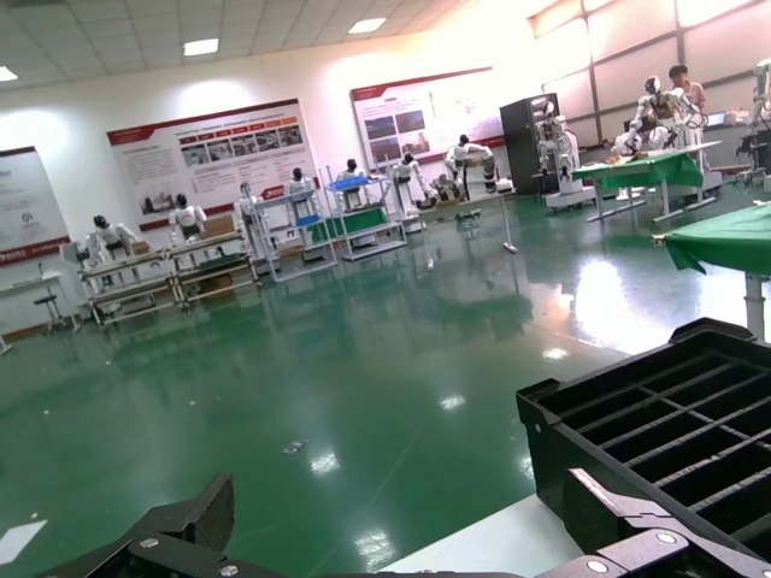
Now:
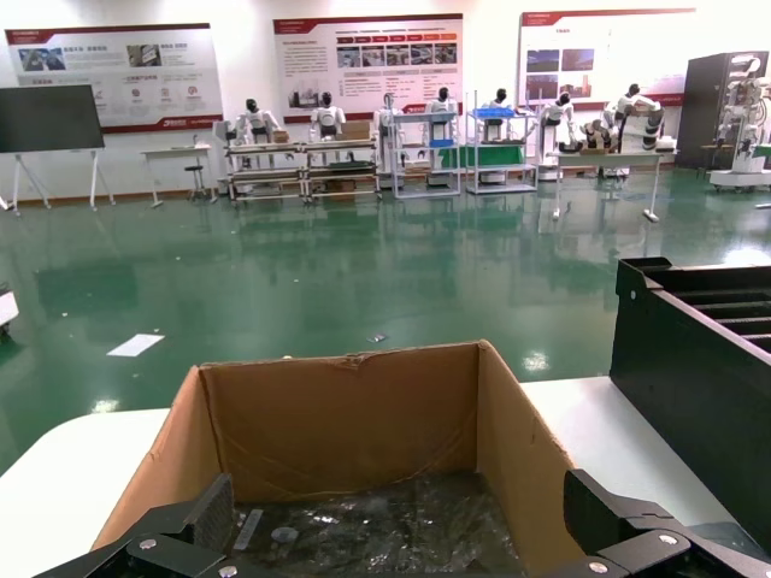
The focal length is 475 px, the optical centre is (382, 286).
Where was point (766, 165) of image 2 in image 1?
[584, 183]
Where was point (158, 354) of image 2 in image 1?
[46, 547]
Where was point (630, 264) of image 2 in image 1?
[526, 397]
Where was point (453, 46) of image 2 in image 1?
[296, 128]
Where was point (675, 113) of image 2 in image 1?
[502, 152]
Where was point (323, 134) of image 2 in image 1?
[186, 235]
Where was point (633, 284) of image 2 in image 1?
[535, 418]
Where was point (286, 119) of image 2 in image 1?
[142, 227]
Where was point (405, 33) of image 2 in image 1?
[246, 124]
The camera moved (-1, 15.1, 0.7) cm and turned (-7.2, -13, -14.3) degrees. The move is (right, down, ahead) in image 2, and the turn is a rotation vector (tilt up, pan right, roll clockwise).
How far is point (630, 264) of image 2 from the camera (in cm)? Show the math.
In image 1: (526, 397)
Lens distortion: small
With the camera's turn undone = (526, 397) rotated by (7.2, 13, 14.3) degrees = (620, 391)
Disparity in y = 391 - 264 = 127 px
Pixels from centre = 391 - 286 = 105 px
Depth = (focal length × move down - pixels from centre × move ahead) / disparity = (475 × 15.1 - 105 × 0.7) / 127 = (7172.5 - 73.5) / 127 = 7099 / 127 = 55.9 cm
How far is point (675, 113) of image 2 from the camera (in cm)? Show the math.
In image 1: (502, 152)
Lens distortion: small
With the camera's turn undone = (502, 152) rotated by (7.2, 13, 14.3) degrees = (677, 122)
Disparity in y = 122 - 113 = 9 px, too small to triangulate
Depth ≈ 648.1 cm
